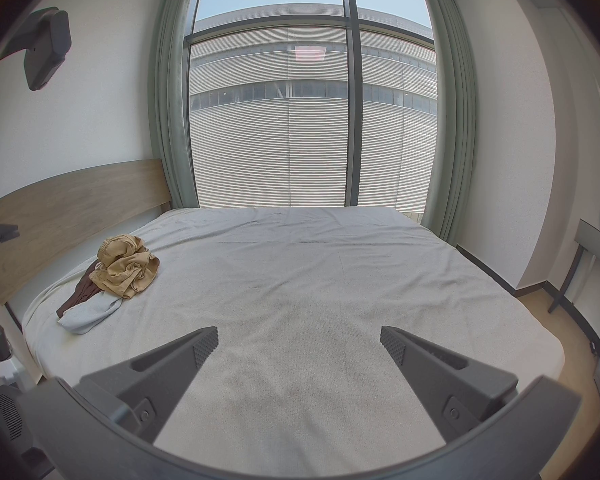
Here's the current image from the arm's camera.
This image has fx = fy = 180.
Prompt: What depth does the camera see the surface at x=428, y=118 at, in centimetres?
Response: Roughly 110 centimetres.

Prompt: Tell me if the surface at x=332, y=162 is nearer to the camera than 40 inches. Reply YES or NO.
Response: NO

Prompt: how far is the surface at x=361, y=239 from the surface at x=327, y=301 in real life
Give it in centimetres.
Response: Just about 45 centimetres.

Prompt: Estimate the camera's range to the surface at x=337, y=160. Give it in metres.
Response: 1.40 metres, roughly.

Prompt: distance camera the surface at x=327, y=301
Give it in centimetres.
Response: About 44 centimetres.

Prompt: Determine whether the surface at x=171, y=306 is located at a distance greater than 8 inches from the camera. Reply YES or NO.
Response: YES

